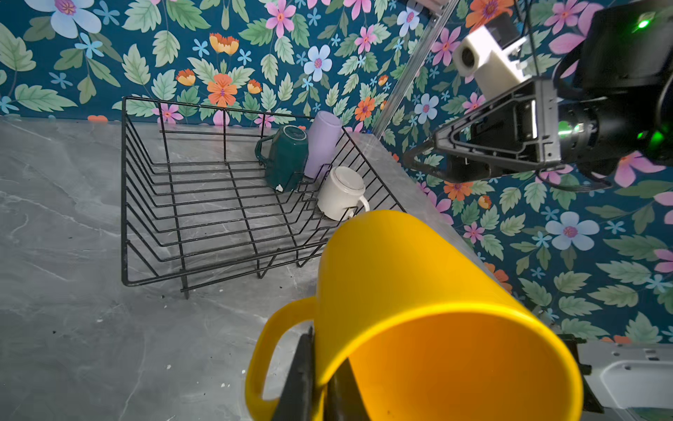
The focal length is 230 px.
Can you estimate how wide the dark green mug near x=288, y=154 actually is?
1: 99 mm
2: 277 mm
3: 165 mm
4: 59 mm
1
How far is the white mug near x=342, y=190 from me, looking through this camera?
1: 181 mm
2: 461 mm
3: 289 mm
2
